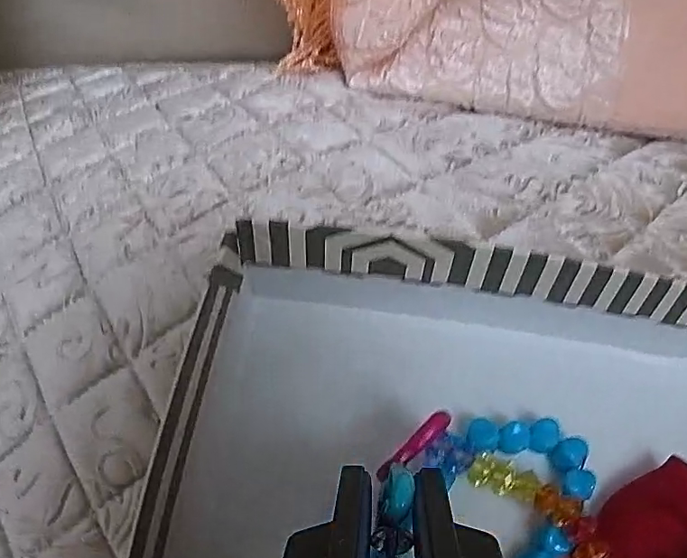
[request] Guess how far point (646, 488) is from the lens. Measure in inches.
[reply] Approximately 5.0in
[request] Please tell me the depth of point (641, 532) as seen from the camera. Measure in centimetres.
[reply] Approximately 11.8cm
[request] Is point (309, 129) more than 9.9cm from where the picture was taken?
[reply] Yes
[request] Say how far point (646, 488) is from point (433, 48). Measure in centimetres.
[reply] Approximately 21.3cm
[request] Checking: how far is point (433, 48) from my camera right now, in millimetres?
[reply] Approximately 251mm
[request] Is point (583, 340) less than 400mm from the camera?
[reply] Yes
